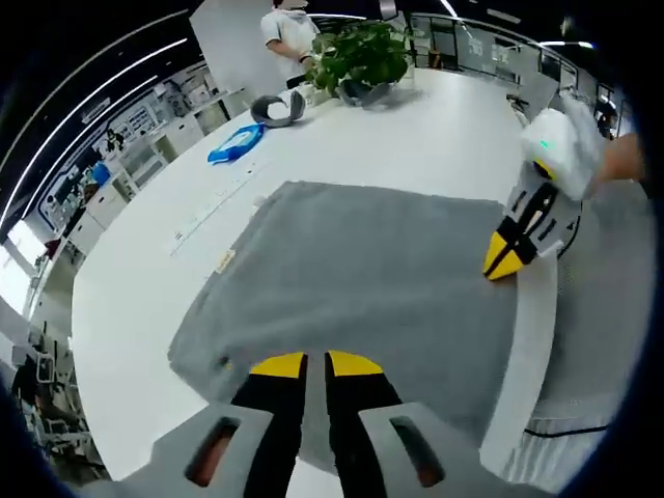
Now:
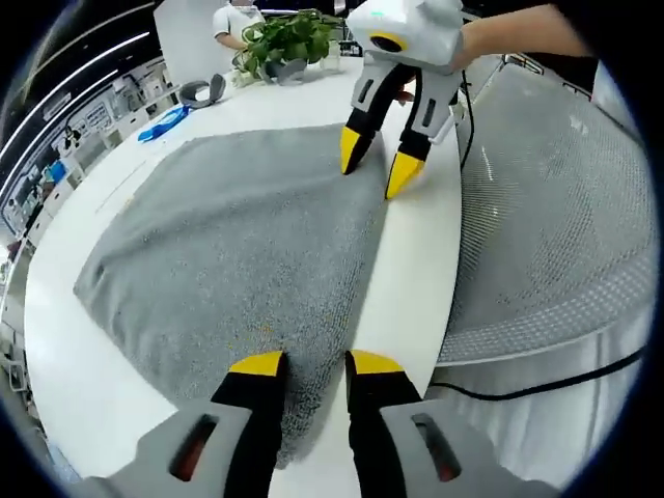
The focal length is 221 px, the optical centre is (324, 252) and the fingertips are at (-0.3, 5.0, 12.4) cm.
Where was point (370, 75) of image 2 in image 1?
[525, 187]
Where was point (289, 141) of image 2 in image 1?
[427, 215]
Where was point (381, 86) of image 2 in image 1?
[531, 201]
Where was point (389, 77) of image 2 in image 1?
[537, 193]
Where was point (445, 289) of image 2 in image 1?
[539, 370]
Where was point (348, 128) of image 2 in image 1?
[498, 234]
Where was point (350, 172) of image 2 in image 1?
[489, 274]
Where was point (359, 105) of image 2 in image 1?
[511, 214]
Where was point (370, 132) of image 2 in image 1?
[514, 241]
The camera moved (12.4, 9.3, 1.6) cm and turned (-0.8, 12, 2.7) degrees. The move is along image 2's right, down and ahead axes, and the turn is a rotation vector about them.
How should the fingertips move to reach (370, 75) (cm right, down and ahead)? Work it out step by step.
Match in image 1: (525, 187)
Lens distortion: too large to triangulate
Depth by eye ≈ 15.1 cm
Right of the camera ≈ 4.3 cm
Down from the camera ≈ -16.5 cm
Offset = (right, down, depth) - fingertips = (4.3, -16.5, 15.1) - (-0.3, 5.0, 12.4) = (4.6, -21.5, 2.7) cm
Between the fingers? no
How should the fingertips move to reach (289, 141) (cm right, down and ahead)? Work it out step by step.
Match in image 1: (427, 215)
Lens distortion: too large to triangulate
Depth by eye ≈ 27.1 cm
Right of the camera ≈ -4.7 cm
Down from the camera ≈ -15.2 cm
Offset = (right, down, depth) - fingertips = (-4.7, -15.2, 27.1) - (-0.3, 5.0, 12.4) = (-4.4, -20.2, 14.7) cm
Between the fingers? no
